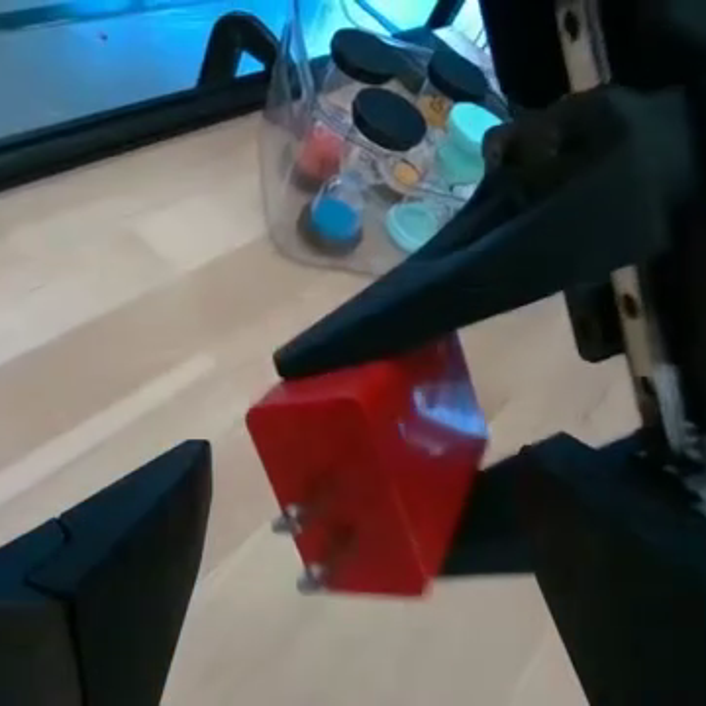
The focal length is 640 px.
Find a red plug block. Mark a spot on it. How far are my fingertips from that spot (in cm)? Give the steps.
Where the fingertips would meet: at (360, 470), depth ~ 11.0 cm
Red plug block: at (367, 432), depth ~ 11.6 cm
Ahead = object depth - fingertip depth = 11.6 - 11.0 = 0.6 cm
Right of the fingertips ~ 0.2 cm
Down from the fingertips ~ -0.6 cm
Total distance = sqrt(ahead**2 + right**2 + down**2) = sqrt(0.6**2 + 0.2**2 + (-0.6)**2) = 0.9 cm
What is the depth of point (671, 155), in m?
0.114
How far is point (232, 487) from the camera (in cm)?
31.3
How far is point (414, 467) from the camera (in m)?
0.126
